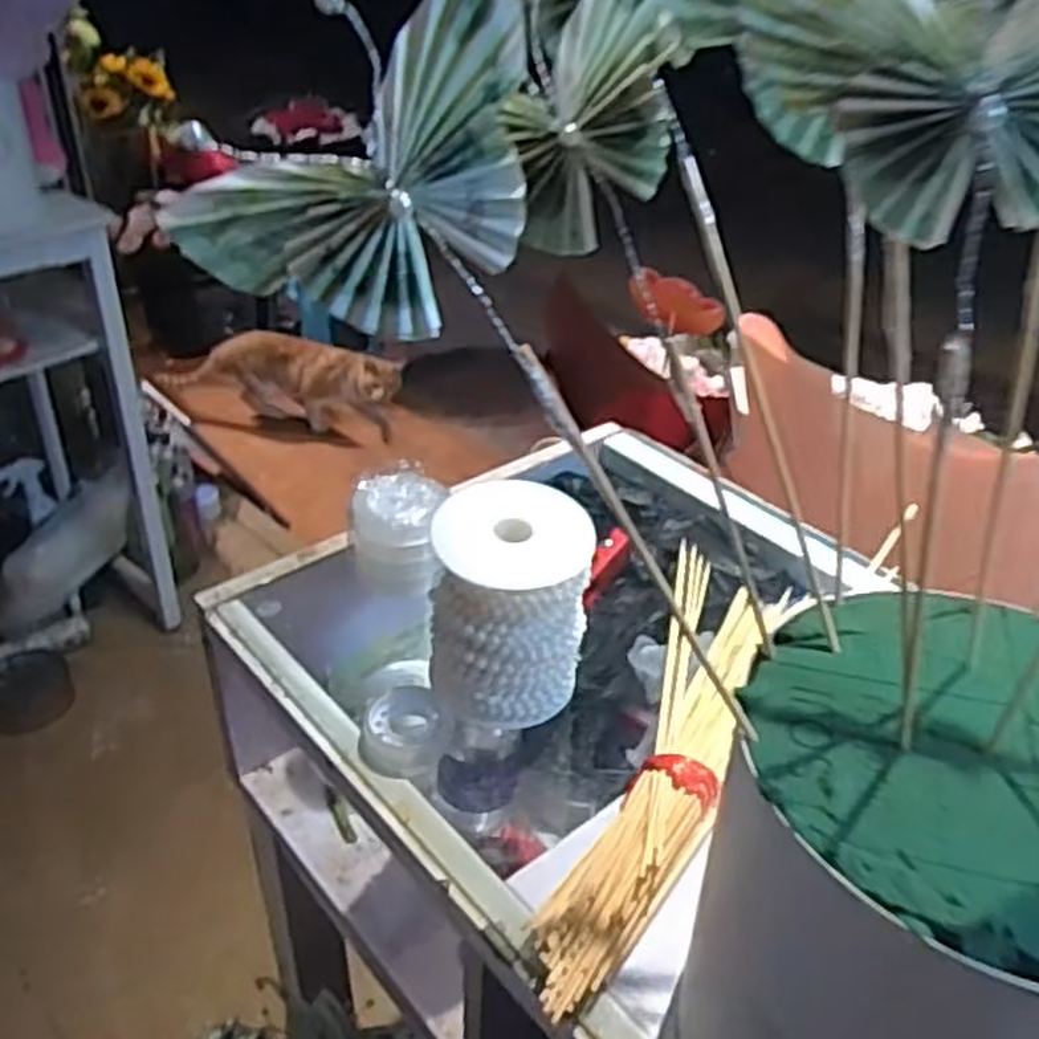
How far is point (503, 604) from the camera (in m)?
0.530
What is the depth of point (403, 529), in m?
0.650
